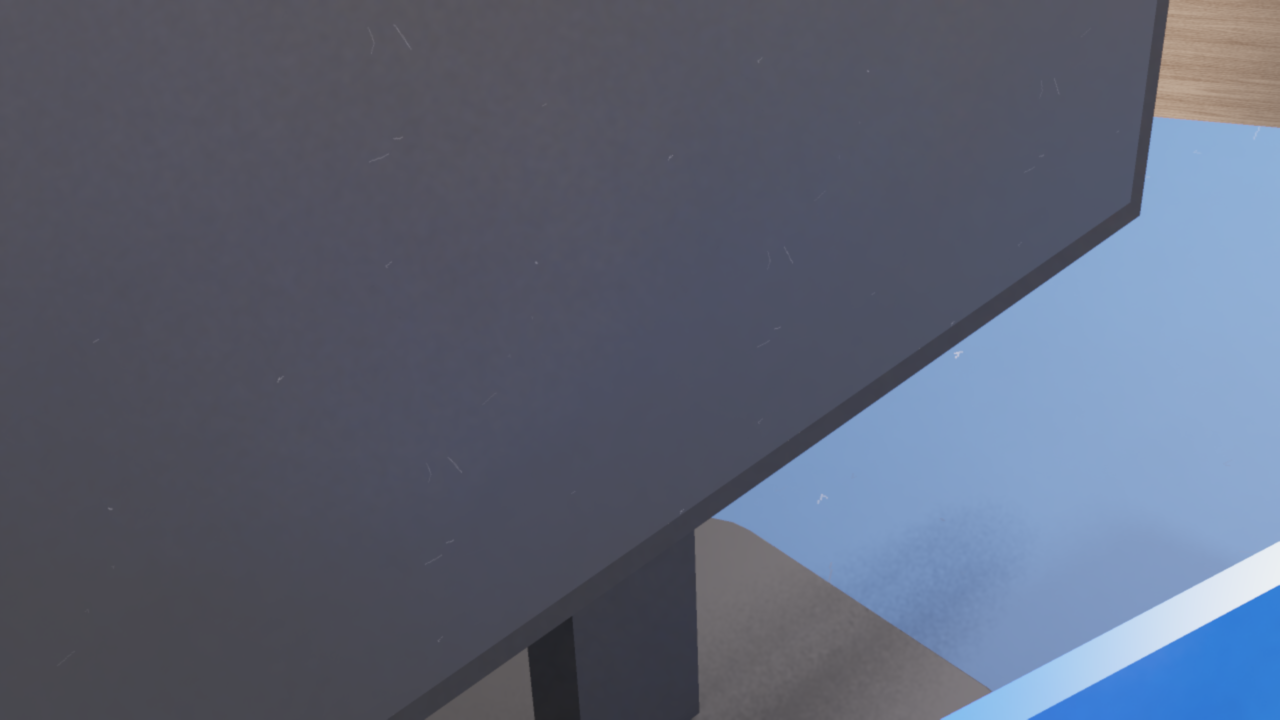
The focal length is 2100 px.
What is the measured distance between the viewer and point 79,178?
444 mm

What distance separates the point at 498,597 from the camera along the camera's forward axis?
2.024 feet

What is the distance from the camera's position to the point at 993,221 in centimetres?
72.6

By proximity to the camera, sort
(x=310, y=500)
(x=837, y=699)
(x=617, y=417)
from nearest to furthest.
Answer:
(x=310, y=500) < (x=617, y=417) < (x=837, y=699)

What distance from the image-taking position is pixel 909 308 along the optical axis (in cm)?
71.1

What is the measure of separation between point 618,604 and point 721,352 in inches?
3.80

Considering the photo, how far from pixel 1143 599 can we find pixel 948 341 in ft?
0.466

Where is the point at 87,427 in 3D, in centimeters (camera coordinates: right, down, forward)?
(-12.5, 1.5, 47.6)

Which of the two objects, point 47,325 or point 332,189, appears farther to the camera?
point 332,189

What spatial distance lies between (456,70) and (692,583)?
0.256 m

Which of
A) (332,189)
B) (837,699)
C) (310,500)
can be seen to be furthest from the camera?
(837,699)

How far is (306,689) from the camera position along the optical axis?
57.3cm

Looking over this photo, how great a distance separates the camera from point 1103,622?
2.602ft

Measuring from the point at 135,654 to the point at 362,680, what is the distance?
3.36 inches

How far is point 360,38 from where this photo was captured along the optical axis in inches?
18.99

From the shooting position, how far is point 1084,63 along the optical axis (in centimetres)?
72.2

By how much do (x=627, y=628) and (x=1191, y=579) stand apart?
24.6 centimetres

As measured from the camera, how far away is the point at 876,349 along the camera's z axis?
708 mm

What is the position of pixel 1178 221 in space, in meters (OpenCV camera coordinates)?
(0.255, -0.065, 0.993)

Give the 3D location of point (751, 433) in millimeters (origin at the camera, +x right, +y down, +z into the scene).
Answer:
(36, 24, 675)

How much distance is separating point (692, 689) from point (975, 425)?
208mm

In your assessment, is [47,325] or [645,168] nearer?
[47,325]

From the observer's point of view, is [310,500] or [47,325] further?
[310,500]
